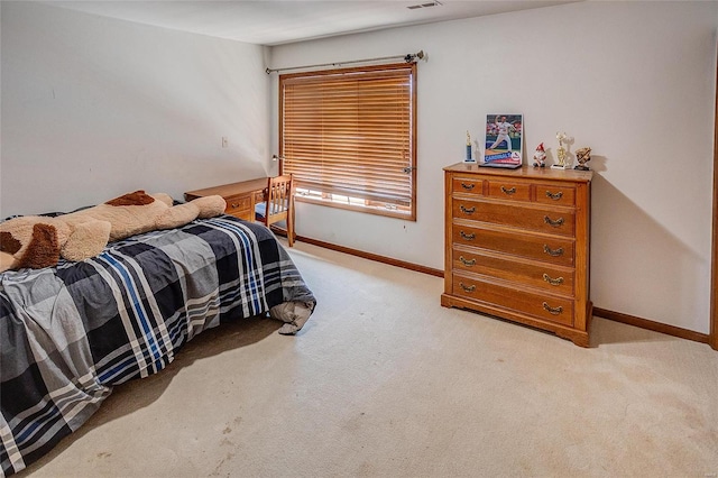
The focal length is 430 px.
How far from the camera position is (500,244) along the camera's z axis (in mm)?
3023

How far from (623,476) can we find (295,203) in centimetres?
402

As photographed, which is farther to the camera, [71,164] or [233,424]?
[71,164]

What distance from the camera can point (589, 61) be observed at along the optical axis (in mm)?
2963

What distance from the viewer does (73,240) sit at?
2471 mm

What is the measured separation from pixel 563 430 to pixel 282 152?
4.03 m

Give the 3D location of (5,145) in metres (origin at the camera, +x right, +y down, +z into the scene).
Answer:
(-2.43, -0.64, 2.97)

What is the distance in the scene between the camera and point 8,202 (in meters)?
3.03

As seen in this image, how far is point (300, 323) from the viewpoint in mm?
2949

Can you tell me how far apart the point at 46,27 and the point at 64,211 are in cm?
132

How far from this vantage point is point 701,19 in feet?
8.42

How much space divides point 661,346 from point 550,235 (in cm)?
98

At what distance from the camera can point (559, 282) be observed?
2.83 meters

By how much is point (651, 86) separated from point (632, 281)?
1290 mm

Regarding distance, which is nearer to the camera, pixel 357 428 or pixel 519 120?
pixel 357 428

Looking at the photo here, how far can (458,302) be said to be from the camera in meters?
3.27

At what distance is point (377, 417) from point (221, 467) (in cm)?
74

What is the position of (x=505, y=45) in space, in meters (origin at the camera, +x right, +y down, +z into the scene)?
(1.12, -1.47, 3.29)

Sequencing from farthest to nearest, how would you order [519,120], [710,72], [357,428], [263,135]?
[263,135], [519,120], [710,72], [357,428]

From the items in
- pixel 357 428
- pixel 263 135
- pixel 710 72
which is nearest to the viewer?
pixel 357 428

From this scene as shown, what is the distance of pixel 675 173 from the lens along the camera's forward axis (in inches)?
108

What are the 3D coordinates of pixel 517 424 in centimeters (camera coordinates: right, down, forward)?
(75, 88, 205)

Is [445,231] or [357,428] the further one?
[445,231]
